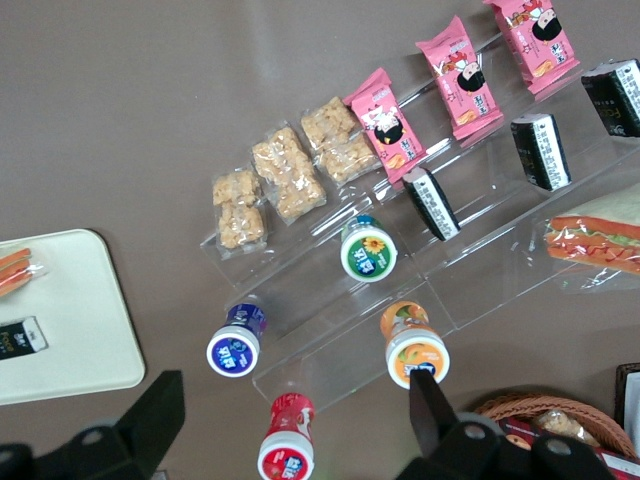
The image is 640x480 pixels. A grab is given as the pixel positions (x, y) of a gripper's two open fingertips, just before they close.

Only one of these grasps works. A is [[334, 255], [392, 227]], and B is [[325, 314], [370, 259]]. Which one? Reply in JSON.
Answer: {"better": "A", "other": "finger_hits_object"}

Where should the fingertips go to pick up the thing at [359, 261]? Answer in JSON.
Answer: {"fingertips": [[332, 257], [401, 238]]}

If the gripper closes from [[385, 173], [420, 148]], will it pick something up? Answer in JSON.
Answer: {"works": false, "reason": "misses"}

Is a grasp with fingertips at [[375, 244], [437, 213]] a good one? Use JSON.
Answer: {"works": false, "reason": "finger_hits_object"}

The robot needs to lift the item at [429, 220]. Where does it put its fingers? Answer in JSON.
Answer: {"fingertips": [[407, 214], [449, 191]]}

